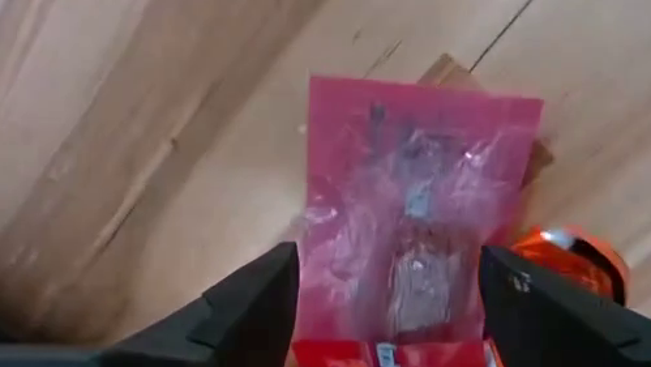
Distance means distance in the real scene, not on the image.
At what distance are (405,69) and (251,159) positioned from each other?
0.05 m

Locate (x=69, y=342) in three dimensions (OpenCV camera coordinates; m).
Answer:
(-0.096, 0.060, 0.164)

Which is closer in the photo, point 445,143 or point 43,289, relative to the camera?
point 445,143

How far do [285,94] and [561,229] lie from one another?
91mm

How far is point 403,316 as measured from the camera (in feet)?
0.42

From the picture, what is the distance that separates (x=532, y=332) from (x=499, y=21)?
2.98 inches

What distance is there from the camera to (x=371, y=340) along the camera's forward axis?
131 mm

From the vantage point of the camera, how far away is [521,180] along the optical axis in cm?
11.6

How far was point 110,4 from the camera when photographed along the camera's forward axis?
118mm

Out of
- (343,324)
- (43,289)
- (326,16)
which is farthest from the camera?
(43,289)

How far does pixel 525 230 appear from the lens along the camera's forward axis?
0.12 metres

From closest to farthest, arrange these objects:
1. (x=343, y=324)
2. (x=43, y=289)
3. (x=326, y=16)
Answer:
(x=326, y=16)
(x=343, y=324)
(x=43, y=289)

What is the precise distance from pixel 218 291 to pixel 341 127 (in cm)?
6.0

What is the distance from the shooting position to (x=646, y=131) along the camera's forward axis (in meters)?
0.11

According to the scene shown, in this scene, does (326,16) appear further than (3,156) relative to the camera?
No

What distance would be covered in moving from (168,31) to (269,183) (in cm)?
5.0

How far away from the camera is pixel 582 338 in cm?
6.2

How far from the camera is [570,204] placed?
4.70 inches

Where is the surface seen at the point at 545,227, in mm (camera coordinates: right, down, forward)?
(66, 13, 122)

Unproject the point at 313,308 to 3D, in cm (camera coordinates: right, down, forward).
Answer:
(-0.3, 3.9, 13.2)

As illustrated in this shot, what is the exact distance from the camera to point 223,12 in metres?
0.12

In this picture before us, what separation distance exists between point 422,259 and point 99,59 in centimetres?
10.9

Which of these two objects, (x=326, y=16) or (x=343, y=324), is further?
(x=343, y=324)
